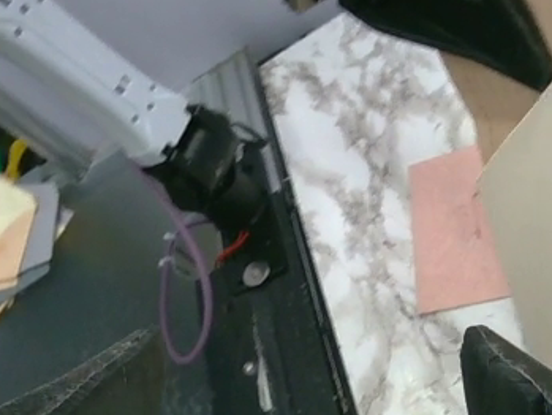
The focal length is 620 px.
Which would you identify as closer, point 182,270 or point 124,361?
point 124,361

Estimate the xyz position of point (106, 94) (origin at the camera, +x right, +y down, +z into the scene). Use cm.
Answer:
(-13.9, -9.3, 53.8)

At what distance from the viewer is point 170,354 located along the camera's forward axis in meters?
0.642

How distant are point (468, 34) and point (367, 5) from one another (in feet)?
0.134

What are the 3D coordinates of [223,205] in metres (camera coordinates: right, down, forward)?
(-0.052, -0.002, 0.645)

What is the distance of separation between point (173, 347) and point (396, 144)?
314 mm

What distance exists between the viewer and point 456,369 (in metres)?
0.474

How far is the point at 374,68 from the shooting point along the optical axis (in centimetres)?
72.3

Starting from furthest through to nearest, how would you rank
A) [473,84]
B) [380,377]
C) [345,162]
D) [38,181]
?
[38,181]
[345,162]
[380,377]
[473,84]

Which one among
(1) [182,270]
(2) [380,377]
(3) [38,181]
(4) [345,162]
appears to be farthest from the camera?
(3) [38,181]

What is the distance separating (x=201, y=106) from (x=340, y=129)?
173 mm

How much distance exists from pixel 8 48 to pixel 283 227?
298 mm

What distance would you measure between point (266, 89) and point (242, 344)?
1.164 ft

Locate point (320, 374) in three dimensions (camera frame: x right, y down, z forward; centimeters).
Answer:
(3.9, 14.8, 53.9)

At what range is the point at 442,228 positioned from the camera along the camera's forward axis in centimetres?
55.3

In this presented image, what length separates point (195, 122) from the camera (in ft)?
1.945

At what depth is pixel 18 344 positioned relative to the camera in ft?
2.658

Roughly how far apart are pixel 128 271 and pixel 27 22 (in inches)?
13.50

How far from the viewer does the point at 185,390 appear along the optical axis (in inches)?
24.23

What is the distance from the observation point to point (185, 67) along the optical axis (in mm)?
903

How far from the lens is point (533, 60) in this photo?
0.681 feet

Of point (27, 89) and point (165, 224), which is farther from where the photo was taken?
point (27, 89)

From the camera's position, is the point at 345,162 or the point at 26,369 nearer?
the point at 345,162
